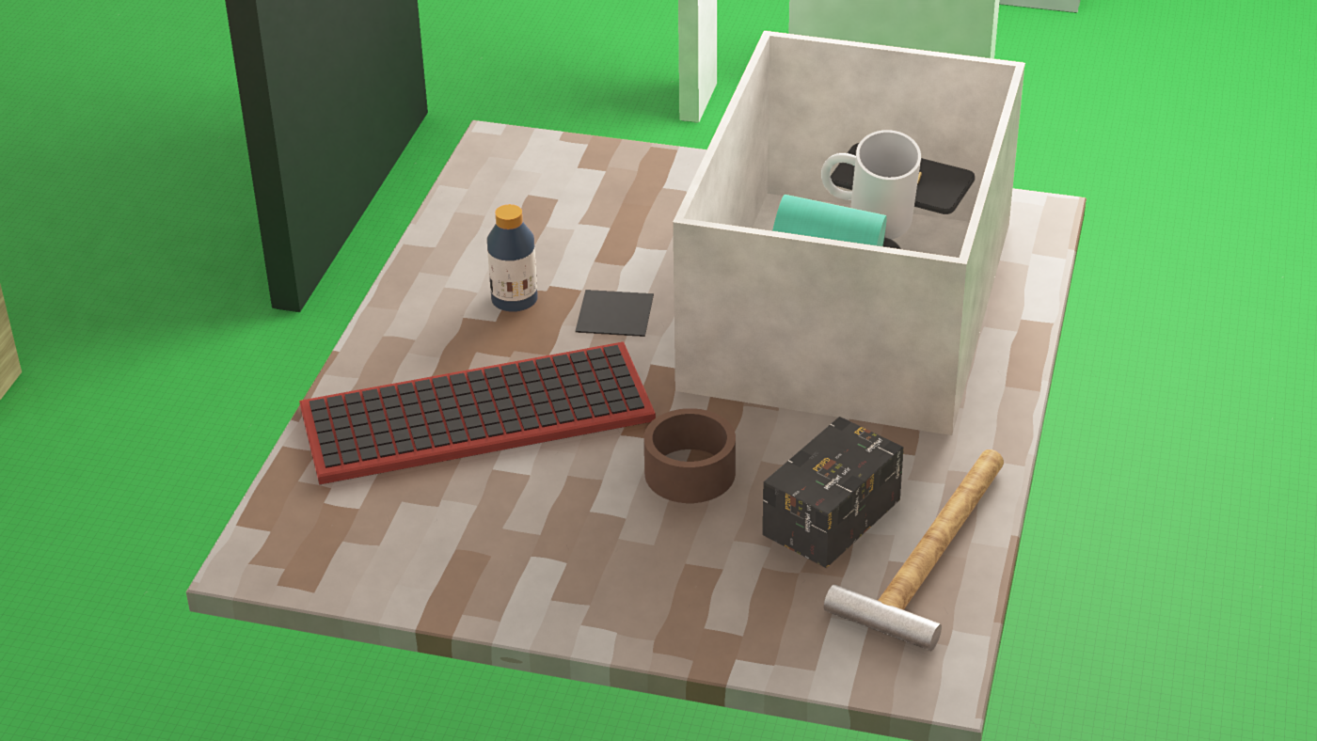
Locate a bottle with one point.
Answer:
(512,260)

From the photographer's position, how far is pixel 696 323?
2.35 m

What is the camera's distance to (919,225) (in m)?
2.65

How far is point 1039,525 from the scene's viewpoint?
320.0cm

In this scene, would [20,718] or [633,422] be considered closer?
[633,422]

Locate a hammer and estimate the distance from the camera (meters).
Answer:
(917, 566), 2.160 meters

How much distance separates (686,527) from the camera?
7.370ft

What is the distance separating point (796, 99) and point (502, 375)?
0.50m

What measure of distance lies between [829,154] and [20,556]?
52.41 inches

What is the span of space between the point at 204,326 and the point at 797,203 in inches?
59.93

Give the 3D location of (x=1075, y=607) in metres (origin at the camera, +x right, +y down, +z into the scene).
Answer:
(0.569, 0.324, 3.067)

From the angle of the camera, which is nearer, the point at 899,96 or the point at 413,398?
the point at 413,398

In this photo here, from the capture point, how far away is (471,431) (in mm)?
2343

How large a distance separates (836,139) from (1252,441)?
3.419 ft

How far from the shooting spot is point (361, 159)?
3795mm

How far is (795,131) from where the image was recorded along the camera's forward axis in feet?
8.68

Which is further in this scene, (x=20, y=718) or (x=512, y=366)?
(x=20, y=718)

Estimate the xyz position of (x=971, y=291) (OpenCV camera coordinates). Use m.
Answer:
(0.321, -0.082, 2.310)

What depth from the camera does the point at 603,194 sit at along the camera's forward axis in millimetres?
2719
